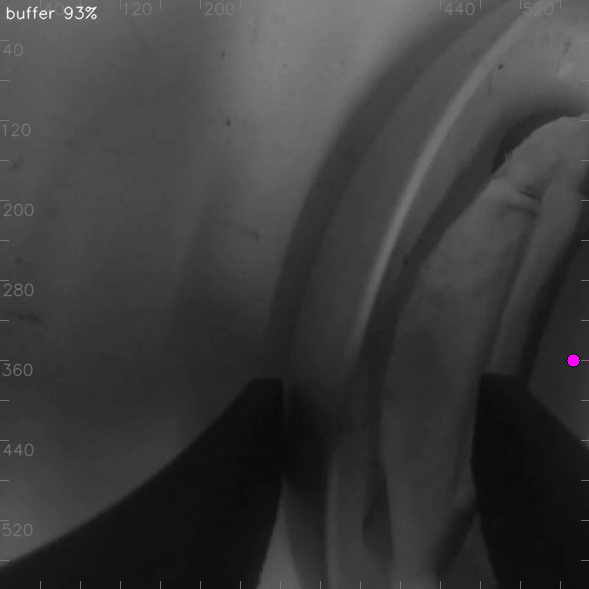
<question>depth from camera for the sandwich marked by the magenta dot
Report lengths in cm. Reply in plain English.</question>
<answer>It's roughly 14.3cm from the lens.</answer>
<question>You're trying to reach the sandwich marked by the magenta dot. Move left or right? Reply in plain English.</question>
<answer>I'm going with right.</answer>
